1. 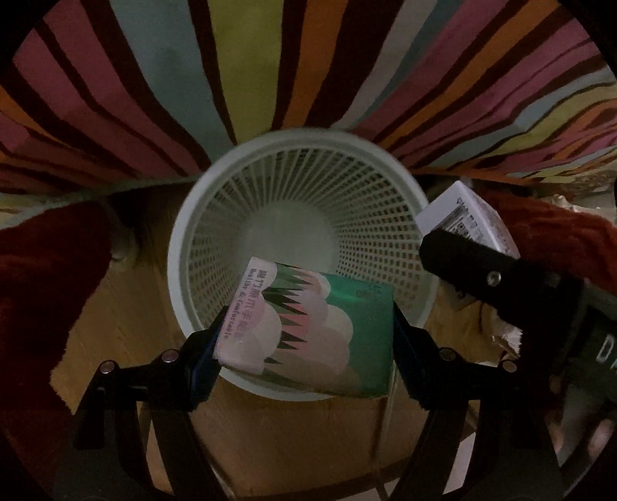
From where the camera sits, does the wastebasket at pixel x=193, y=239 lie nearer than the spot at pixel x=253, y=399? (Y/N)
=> Y
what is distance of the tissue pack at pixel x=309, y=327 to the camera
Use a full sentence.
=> The distance between the camera and the tissue pack at pixel x=309, y=327 comes out to 3.3 in.
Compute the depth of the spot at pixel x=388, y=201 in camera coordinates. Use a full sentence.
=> From the viewpoint of this photo, the spot at pixel x=388, y=201 is 9.2 in away.
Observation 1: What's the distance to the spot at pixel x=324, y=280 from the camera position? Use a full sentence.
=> The spot at pixel x=324, y=280 has a depth from the camera of 3.8 in.
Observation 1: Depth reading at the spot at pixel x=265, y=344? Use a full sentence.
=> The photo places the spot at pixel x=265, y=344 at a depth of 3.1 in.
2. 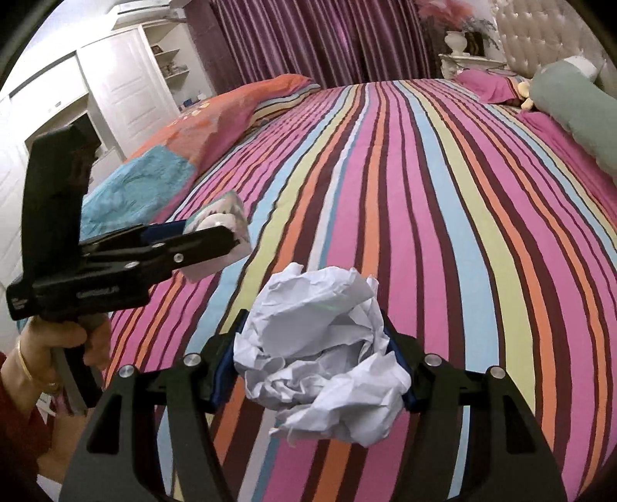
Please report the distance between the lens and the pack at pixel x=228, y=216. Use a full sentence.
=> From the viewpoint of this photo, the pack at pixel x=228, y=216 is 6.0 in away.
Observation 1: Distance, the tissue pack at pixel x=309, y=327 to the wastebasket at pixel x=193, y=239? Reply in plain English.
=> Straight-line distance, the tissue pack at pixel x=309, y=327 to the wastebasket at pixel x=193, y=239: 5.3 in.
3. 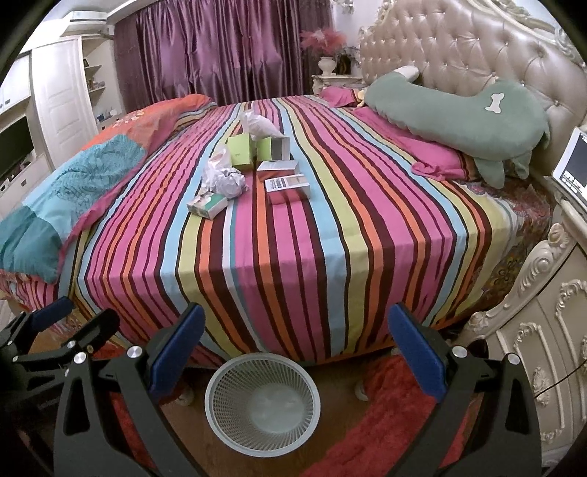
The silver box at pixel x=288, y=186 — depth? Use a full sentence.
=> The distance between the lens and the silver box at pixel x=288, y=186 is 15.6 in.
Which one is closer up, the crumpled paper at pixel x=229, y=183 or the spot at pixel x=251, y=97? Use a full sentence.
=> Of the spot at pixel x=251, y=97 and the crumpled paper at pixel x=229, y=183, the one nearer the lens is the crumpled paper at pixel x=229, y=183.
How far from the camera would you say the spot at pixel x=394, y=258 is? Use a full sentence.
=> The spot at pixel x=394, y=258 is at a depth of 13.1 in.
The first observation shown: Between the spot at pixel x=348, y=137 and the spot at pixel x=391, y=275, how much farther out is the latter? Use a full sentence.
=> Along the depth axis, the spot at pixel x=391, y=275 lies beyond the spot at pixel x=348, y=137 by 3.8 in.
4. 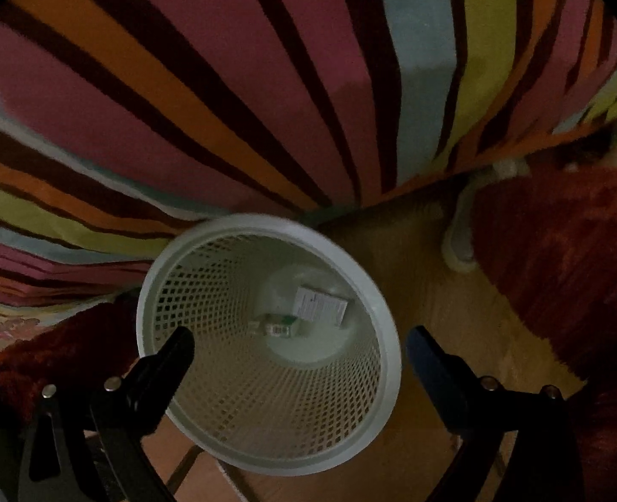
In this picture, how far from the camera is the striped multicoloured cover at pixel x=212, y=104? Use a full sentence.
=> From the viewpoint of this photo, the striped multicoloured cover at pixel x=212, y=104 is 3.5 in away.
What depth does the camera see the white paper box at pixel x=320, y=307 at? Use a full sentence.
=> The camera sees the white paper box at pixel x=320, y=307 at a depth of 15.4 in.
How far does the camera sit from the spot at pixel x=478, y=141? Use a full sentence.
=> From the viewpoint of this photo, the spot at pixel x=478, y=141 is 7.0 in away.
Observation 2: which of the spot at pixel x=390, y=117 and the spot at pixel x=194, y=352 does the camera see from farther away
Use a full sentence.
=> Seen from the camera, of the spot at pixel x=390, y=117 and the spot at pixel x=194, y=352 the further one is the spot at pixel x=390, y=117.
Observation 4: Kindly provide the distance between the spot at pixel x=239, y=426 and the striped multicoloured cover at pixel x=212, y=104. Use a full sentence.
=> Taking depth into account, the spot at pixel x=239, y=426 and the striped multicoloured cover at pixel x=212, y=104 are 11.5 in apart.
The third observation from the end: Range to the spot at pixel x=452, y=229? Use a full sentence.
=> The z-distance from the camera to the spot at pixel x=452, y=229 is 9.1 in.
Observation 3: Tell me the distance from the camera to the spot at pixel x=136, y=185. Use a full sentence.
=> The spot at pixel x=136, y=185 sits 21.7 in from the camera.
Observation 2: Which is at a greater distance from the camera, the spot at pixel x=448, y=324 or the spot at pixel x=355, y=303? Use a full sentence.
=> In terms of distance to the camera, between the spot at pixel x=448, y=324 and the spot at pixel x=355, y=303 the larger belongs to the spot at pixel x=448, y=324.
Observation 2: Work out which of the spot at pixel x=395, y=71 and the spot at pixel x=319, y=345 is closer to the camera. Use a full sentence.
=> Between the spot at pixel x=395, y=71 and the spot at pixel x=319, y=345, the one closer to the camera is the spot at pixel x=319, y=345.
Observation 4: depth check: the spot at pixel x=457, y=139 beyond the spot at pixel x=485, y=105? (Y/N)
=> Y
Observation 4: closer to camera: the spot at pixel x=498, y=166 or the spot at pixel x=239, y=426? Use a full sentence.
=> Comparing the spot at pixel x=498, y=166 and the spot at pixel x=239, y=426, the smaller distance from the camera belongs to the spot at pixel x=239, y=426.
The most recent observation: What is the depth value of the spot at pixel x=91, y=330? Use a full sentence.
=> The distance between the lens and the spot at pixel x=91, y=330 is 10.2 in.
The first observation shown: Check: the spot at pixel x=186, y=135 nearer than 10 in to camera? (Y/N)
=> Y
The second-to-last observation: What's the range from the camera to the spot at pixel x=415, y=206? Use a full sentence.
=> From the lens, the spot at pixel x=415, y=206 is about 14.9 in away.
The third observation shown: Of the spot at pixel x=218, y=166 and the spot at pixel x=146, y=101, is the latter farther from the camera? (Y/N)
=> Y
